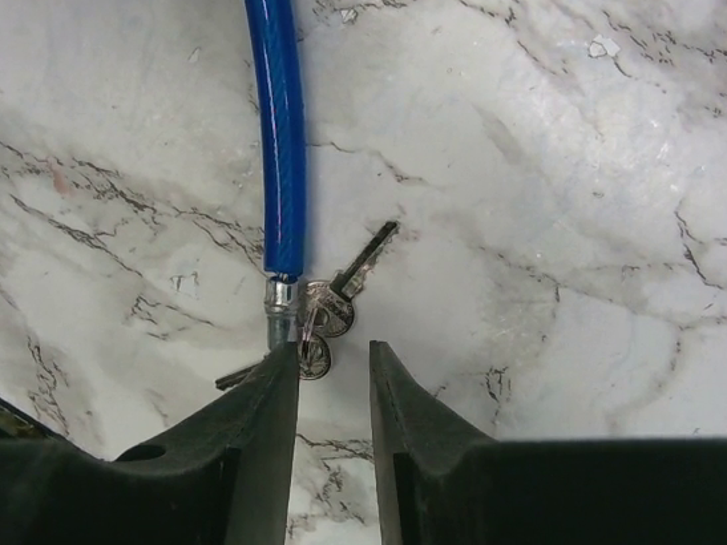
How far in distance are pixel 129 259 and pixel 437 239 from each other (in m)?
0.100

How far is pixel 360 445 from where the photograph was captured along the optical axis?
185mm

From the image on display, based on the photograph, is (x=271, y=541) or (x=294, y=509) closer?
(x=271, y=541)

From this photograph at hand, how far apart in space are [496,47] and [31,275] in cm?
16.4

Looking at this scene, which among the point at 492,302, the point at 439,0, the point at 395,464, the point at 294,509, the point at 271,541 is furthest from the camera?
the point at 294,509

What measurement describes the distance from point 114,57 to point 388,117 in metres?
0.081

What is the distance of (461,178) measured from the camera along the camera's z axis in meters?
0.152

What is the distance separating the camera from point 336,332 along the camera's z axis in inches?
6.72

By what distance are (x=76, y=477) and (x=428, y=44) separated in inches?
5.30

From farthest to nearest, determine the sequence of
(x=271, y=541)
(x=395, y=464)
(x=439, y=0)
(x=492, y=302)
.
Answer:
1. (x=492, y=302)
2. (x=439, y=0)
3. (x=271, y=541)
4. (x=395, y=464)

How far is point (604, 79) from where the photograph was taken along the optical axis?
140 mm

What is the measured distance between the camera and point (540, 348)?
0.167 m

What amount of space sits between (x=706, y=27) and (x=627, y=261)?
63 millimetres

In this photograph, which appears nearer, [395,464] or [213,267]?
[395,464]

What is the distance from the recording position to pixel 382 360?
12.3 centimetres

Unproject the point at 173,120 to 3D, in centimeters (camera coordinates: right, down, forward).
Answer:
(-5.6, -4.5, 15.3)

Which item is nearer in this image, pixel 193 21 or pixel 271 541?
pixel 271 541

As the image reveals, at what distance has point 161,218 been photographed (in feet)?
0.537

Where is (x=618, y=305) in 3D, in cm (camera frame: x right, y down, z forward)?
(7.8, 1.0, 16.0)

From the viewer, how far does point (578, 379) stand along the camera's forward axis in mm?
169

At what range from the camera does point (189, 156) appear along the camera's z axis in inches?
6.16

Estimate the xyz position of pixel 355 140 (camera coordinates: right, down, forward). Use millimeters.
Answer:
(-2, -38, 151)

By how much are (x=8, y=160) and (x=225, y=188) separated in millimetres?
71
